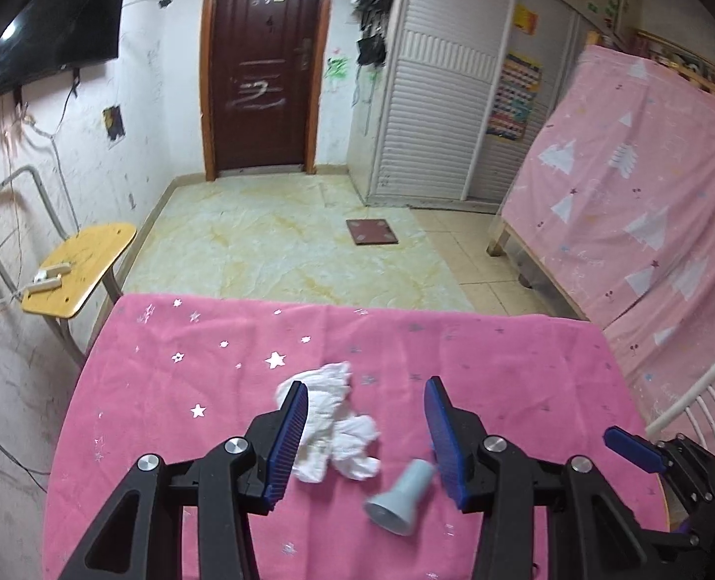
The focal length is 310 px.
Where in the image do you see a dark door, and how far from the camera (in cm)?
(261,74), 175.9 cm

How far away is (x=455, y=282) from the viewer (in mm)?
1555

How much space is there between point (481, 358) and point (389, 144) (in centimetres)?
178.6

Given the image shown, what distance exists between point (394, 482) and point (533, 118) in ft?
8.239

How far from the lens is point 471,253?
1781 mm

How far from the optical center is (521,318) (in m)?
0.301

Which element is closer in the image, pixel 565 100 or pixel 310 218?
pixel 565 100

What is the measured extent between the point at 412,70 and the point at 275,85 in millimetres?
1042

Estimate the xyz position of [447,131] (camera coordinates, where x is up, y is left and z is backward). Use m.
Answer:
(1.044, -0.574, -1.740)

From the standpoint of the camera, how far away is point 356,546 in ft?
0.450

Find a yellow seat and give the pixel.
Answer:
(80, 267)

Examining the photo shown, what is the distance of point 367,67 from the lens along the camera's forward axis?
159.2 cm

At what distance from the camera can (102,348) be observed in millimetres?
208

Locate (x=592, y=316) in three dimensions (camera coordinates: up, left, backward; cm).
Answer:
(-9.7, -104.7, -106.1)

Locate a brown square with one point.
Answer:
(372, 231)

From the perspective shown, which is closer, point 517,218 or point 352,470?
point 352,470

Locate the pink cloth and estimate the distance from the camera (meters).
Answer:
[189,436], 0.174 meters

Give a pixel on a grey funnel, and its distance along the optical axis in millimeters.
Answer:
(402, 495), 148 millimeters

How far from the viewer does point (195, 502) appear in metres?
0.059

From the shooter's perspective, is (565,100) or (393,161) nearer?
(565,100)

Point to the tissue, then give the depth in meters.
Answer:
(335,428), 0.182 meters

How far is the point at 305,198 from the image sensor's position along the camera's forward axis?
6.673 feet

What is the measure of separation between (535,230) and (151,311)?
64.45 inches
